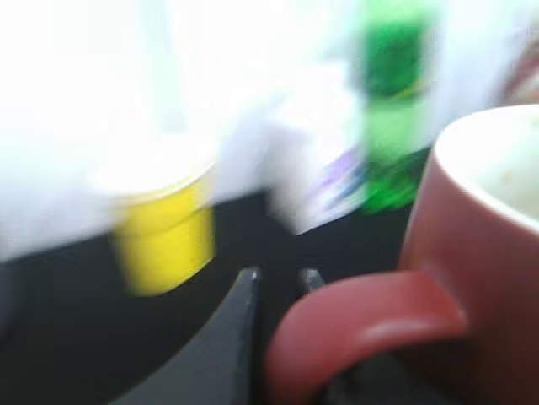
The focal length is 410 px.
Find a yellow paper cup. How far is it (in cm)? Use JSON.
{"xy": [163, 231], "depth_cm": 26.9}
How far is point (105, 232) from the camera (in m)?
0.358
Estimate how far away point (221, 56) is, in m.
0.365
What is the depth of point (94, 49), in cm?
32.0
